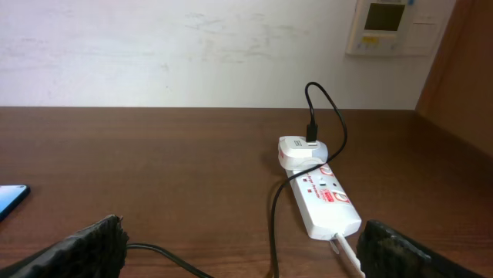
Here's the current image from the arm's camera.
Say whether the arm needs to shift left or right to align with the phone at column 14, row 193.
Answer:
left
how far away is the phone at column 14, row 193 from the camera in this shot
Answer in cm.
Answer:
32.4
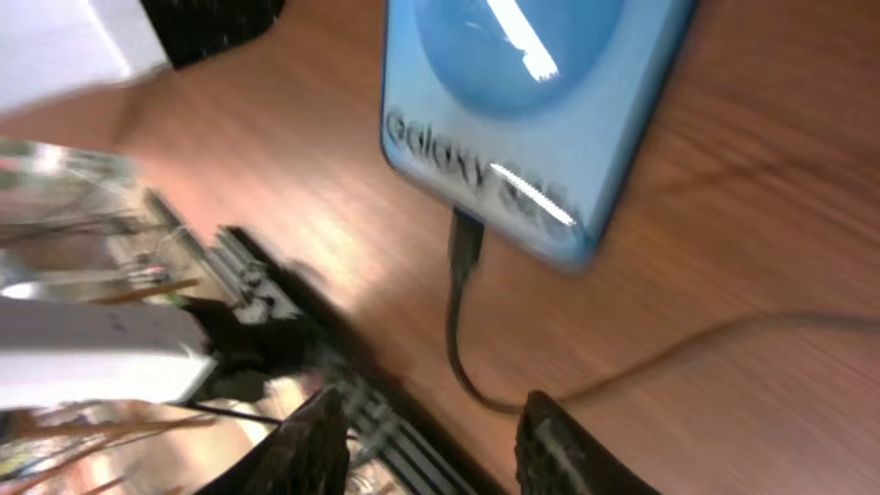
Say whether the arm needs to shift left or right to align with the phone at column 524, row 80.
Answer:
right
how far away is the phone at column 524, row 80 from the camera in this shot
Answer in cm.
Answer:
10.1
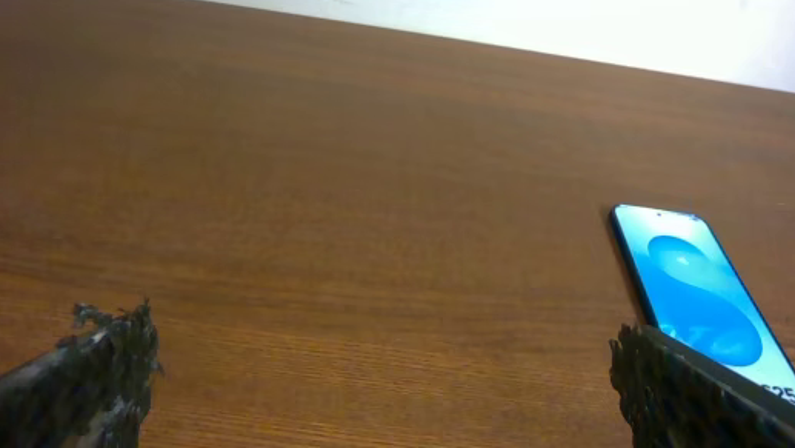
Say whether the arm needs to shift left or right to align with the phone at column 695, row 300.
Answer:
right
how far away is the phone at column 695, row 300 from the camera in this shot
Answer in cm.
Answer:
32.0
